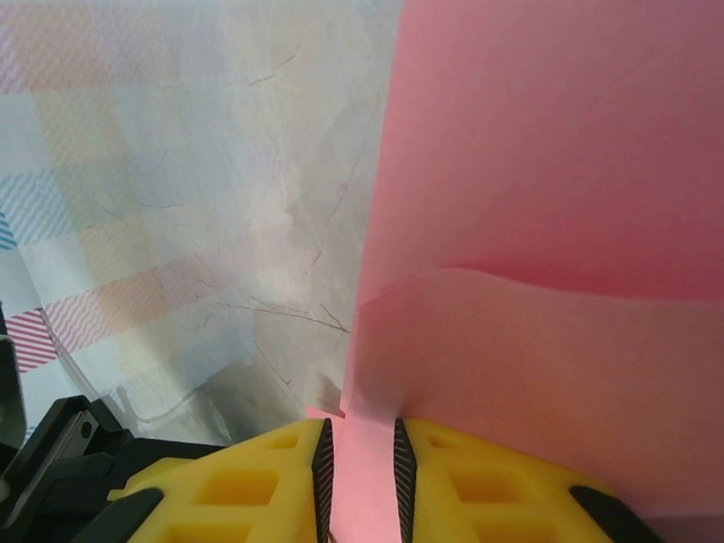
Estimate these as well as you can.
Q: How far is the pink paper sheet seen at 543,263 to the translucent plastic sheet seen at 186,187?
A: approximately 10.5 cm
